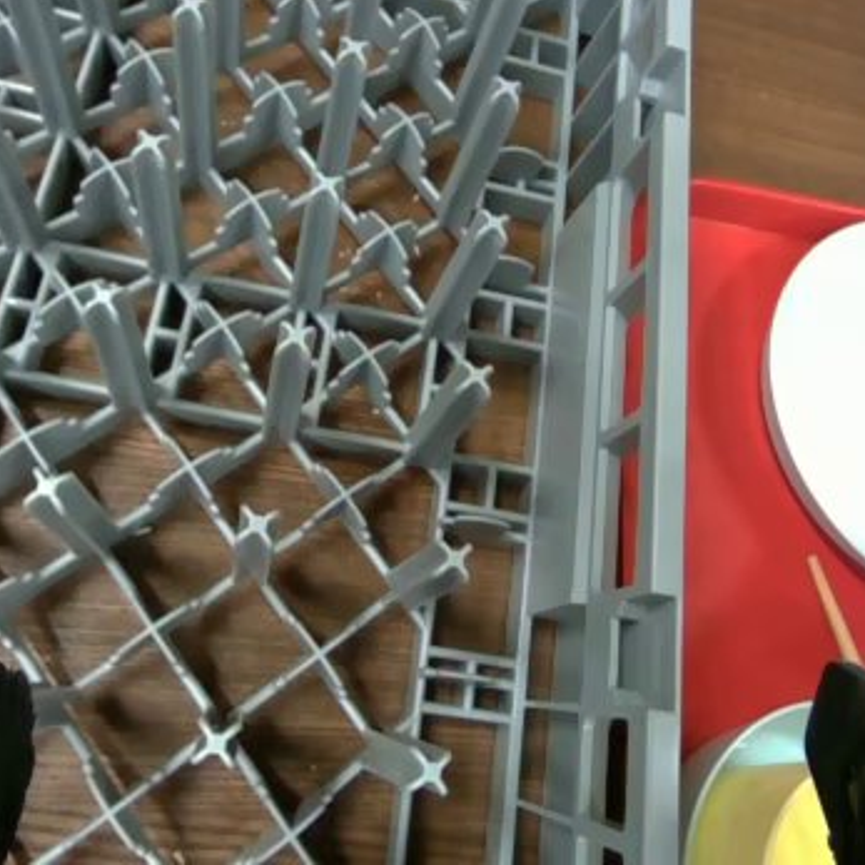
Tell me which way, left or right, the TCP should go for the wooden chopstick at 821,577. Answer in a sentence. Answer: Relative to the gripper, the wooden chopstick at 821,577 is on the right.
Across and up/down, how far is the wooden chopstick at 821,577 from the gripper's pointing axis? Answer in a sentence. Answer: To center the wooden chopstick at 821,577 on the tool axis, the gripper moves 0.166 metres to the right and 0.133 metres down.
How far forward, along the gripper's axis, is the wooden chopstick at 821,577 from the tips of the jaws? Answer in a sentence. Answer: The along-axis distance from the fingertips to the wooden chopstick at 821,577 works out to 0.201 metres.
